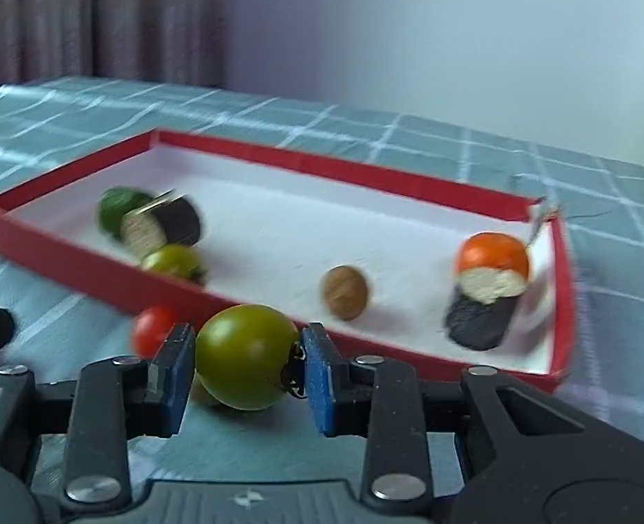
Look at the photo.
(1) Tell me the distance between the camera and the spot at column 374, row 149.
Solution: Approximately 51.8 cm
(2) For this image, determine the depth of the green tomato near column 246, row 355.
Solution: Approximately 13.5 cm
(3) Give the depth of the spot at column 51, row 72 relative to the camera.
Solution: Approximately 91.2 cm
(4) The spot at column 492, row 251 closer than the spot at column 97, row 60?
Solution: Yes
